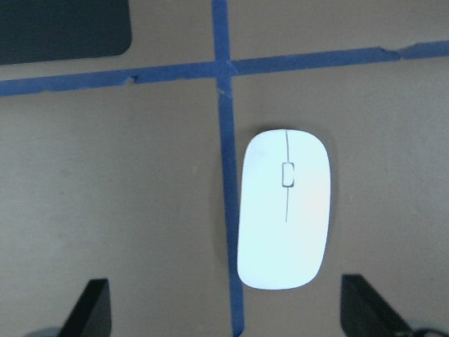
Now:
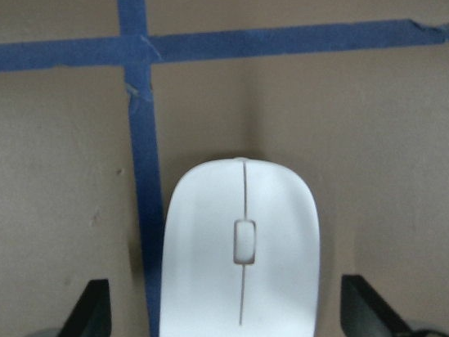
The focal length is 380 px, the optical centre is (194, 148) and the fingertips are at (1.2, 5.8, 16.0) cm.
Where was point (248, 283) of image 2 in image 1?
[290, 197]
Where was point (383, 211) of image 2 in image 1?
[367, 159]
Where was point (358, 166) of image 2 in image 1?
[352, 133]
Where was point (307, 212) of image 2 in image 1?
[323, 159]
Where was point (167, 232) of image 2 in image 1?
[243, 171]
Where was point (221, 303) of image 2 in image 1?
[275, 210]
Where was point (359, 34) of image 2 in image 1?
[350, 56]
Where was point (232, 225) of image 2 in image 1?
[281, 165]
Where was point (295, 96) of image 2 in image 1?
[314, 93]
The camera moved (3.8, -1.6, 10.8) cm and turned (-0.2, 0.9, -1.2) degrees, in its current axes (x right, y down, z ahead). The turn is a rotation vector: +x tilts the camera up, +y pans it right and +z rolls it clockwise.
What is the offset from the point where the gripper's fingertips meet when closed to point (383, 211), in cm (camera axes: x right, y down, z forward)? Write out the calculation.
Match in image 1: (367, 159)
Lens distortion: small
Without the rotation = (367, 159) rotated by (0.2, -0.9, 1.2) degrees = (360, 161)
Disparity in y = 161 - 211 = -50 px
Pixels from centre = 161 - 148 = 13 px
Depth = (focal length · move down - pixels from centre · move ahead) / disparity = (380 · (-1.6) - 13 · 10.8) / (-50) = (-608 - 140.4) / (-50) = -748.4 / (-50) = 15.0 cm
Right of the camera = (x - centre x) · depth / focal length = (383 - 194) · 15.0 / 380 = 7.5 cm
Down from the camera = (y - centre y) · depth / focal length = (211 - 148) · 15.0 / 380 = 2.5 cm
From the fingertips = (right, down, depth) - fingertips = (7.5, 2.5, 15.0) - (1.2, 5.8, 16.0) = (6.3, -3.3, -1.0) cm
Between the fingers? no
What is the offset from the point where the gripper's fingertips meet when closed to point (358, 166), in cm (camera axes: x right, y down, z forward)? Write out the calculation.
Match in image 1: (352, 133)
Lens distortion: small
Without the rotation = (352, 133) rotated by (0.2, -0.9, 1.2) degrees = (345, 135)
Disparity in y = 135 - 166 = -31 px
Pixels from centre = 135 - 148 = -13 px
Depth = (focal length · move down - pixels from centre · move ahead) / disparity = (380 · (-1.6) - (-13) · 10.8) / (-31) = (-608 - (-140.4)) / (-31) = -467.6 / (-31) = 15.1 cm
Right of the camera = (x - centre x) · depth / focal length = (358 - 194) · 15.1 / 380 = 6.5 cm
Down from the camera = (y - centre y) · depth / focal length = (166 - 148) · 15.1 / 380 = 0.7 cm
From the fingertips = (right, down, depth) - fingertips = (6.5, 0.7, 15.1) - (1.2, 5.8, 16.0) = (5.3, -5.1, -0.9) cm
Between the fingers? no
